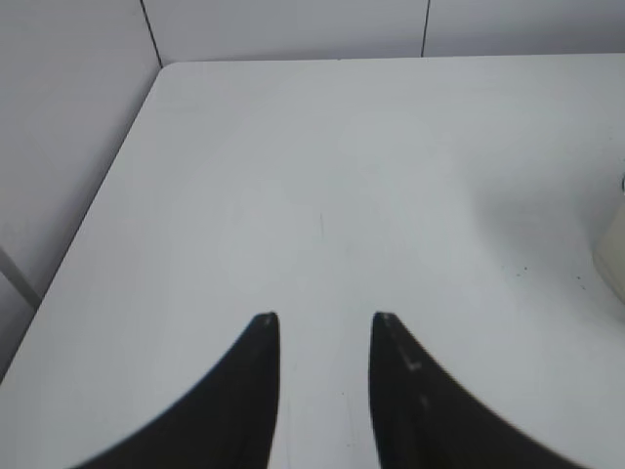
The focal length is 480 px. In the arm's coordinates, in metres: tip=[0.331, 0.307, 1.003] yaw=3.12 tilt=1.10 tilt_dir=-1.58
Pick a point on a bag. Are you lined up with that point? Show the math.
Bag: at (615, 249)
Going straight down, the gripper lands: below the image
Error right in the image ≈ 0.239 m
Error up in the image ≈ 0.191 m
Image right, in the arm's axes = (cos(yaw), sin(yaw)) = (cos(3.12), sin(3.12)) = (-1.000, 0.022)
Image up, in the arm's axes = (-sin(yaw), cos(yaw)) = (-0.022, -1.000)
Move = error right * image right + error up * image up = 0.239 * (-1.000, 0.022) + 0.191 * (-0.022, -1.000) = (-0.243, -0.186) m
Goal = tip + move = (0.331, 0.307) + (-0.243, -0.186) = (0.088, 0.121) m
Distance to move = sqrt((-0.243)^2 + (-0.186)^2) = 0.306 m
Lined up (within 0.02 m)? 0.306 >= 0.02, so no
